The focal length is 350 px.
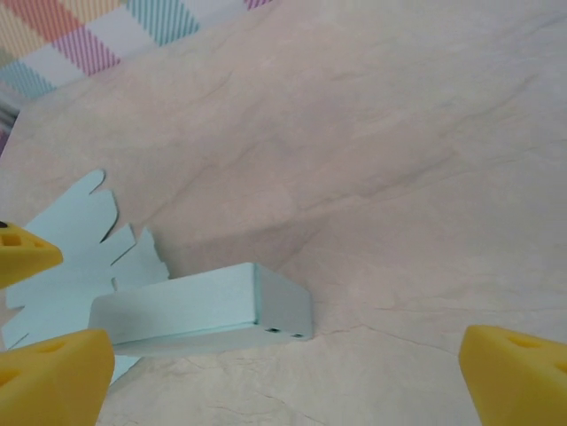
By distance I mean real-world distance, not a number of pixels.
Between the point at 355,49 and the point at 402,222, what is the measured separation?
0.223 m

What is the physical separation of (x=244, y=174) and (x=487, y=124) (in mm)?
247

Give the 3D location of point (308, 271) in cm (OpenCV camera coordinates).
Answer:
(2.7, 5.3, 32.4)

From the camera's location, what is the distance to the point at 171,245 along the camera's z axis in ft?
1.337

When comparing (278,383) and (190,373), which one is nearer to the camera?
(278,383)

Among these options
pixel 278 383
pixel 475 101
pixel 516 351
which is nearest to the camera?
pixel 516 351

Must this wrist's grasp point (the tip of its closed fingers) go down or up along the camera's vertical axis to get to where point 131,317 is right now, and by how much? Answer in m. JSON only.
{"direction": "down", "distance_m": 0.042}

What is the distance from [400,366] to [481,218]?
134 millimetres

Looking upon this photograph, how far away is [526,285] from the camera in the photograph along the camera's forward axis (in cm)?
24.9

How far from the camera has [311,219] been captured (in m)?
0.344

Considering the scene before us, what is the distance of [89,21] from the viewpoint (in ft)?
1.839

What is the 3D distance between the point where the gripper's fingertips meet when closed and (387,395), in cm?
21.1

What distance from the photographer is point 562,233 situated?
252mm

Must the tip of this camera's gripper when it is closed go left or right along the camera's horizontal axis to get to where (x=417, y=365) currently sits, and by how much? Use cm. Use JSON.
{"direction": "right", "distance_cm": 10.2}

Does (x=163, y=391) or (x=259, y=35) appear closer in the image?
(x=163, y=391)

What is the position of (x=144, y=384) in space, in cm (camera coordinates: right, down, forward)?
(-13.6, 17.3, 35.0)

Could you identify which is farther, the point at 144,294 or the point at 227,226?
the point at 227,226

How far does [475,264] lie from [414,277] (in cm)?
4.6

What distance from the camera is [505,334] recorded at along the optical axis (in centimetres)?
8.2

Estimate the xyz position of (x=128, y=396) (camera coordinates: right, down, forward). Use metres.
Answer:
(-0.154, 0.186, 0.353)

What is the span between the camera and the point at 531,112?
0.966ft

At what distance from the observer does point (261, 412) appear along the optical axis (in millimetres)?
293

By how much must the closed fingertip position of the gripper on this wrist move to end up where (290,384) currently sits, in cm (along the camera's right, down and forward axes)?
(0.8, 10.8, 19.9)

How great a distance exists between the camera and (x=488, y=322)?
0.251 m

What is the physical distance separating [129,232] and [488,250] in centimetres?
39.5

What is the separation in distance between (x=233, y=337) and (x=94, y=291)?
264 mm

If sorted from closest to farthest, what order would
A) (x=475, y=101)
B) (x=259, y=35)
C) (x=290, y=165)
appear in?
(x=475, y=101) → (x=290, y=165) → (x=259, y=35)
